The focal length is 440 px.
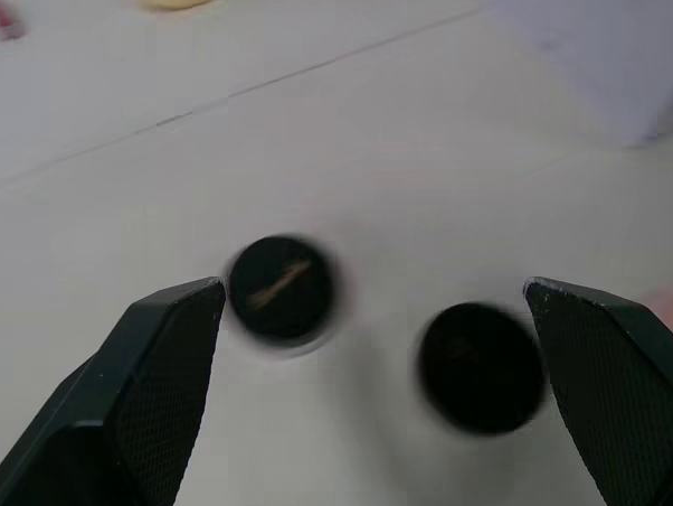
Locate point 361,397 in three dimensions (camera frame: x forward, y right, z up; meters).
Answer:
(0.182, 0.010, -0.060)

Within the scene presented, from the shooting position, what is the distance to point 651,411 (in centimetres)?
6.3

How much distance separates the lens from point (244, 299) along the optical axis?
187 mm

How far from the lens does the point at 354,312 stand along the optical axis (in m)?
0.204

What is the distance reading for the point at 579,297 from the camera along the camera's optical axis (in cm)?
8.0

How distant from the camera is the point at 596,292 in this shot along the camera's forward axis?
0.083 m

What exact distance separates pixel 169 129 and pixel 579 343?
0.273 m

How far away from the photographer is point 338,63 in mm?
307

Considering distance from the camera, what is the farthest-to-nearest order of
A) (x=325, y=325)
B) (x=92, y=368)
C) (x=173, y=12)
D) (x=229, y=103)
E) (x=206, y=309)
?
(x=173, y=12) → (x=229, y=103) → (x=325, y=325) → (x=206, y=309) → (x=92, y=368)

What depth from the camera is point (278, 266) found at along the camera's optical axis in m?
0.194

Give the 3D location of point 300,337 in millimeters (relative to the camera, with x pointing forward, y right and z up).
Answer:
(181, -15, -34)

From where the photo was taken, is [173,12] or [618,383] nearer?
[618,383]

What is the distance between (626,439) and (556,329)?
2.4cm

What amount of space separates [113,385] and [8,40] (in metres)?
0.439

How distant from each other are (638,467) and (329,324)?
13.0 centimetres

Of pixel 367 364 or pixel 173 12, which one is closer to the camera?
pixel 367 364

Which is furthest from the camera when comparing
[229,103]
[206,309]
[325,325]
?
[229,103]

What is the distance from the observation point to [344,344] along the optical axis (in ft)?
0.642

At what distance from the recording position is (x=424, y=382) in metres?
0.163

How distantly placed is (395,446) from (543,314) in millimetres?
99

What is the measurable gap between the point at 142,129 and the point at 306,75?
0.115m

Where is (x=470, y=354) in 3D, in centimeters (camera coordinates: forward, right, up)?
(16.5, 5.0, -3.8)

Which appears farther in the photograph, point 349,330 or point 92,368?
point 349,330
